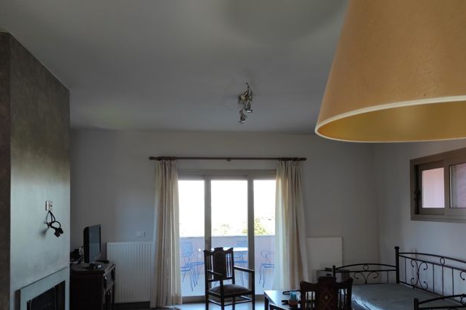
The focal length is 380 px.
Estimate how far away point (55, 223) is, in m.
3.32
